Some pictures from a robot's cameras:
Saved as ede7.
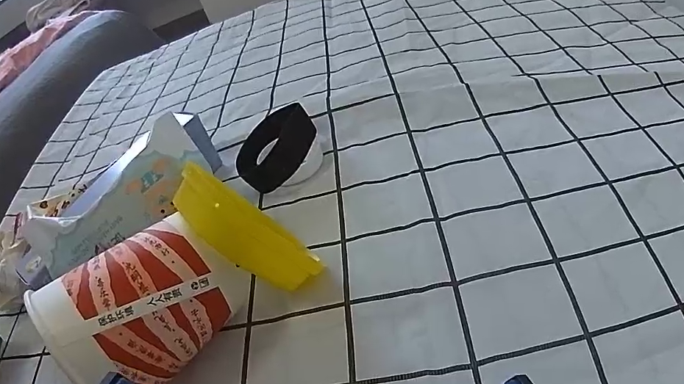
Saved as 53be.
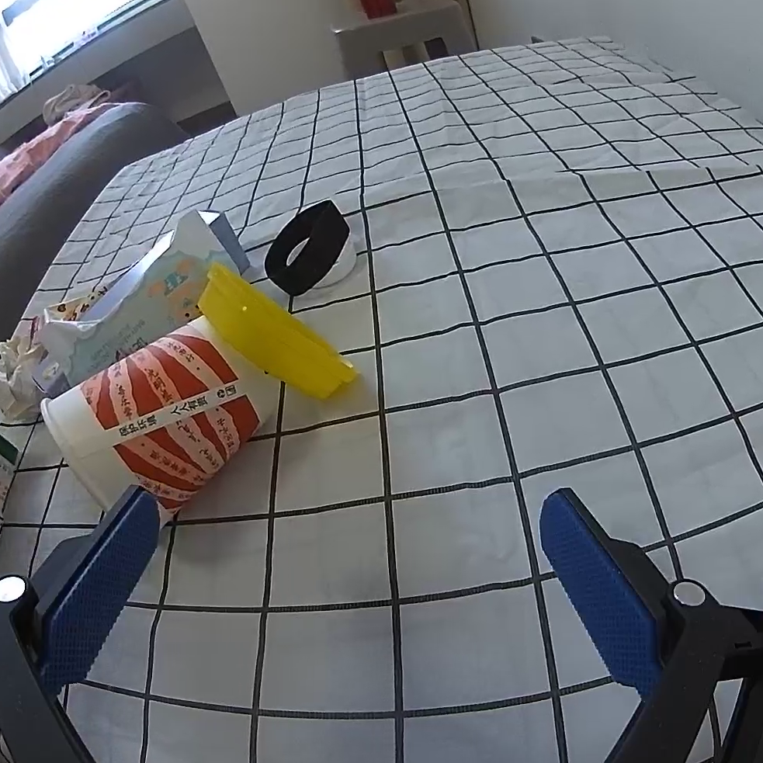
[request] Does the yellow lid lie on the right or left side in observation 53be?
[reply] left
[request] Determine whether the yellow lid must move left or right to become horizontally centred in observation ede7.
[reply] right
